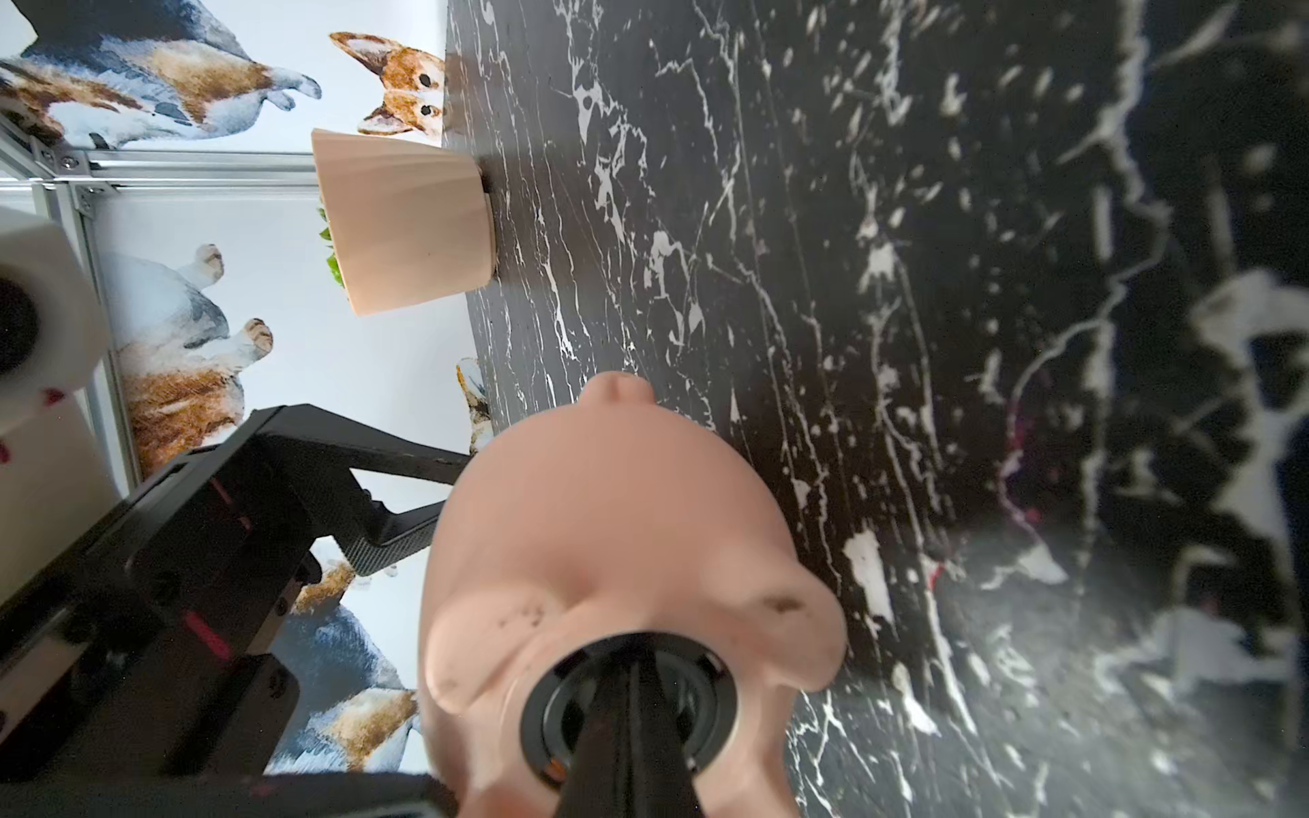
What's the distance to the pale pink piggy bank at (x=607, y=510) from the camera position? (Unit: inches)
Its depth is about 3.3 in.
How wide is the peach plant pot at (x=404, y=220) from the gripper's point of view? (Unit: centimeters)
Around 11.9 cm across.
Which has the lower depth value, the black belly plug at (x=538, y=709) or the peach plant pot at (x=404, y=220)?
I'd say the black belly plug.
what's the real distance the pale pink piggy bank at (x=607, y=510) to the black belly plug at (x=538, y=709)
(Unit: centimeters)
Approximately 3.6 cm.
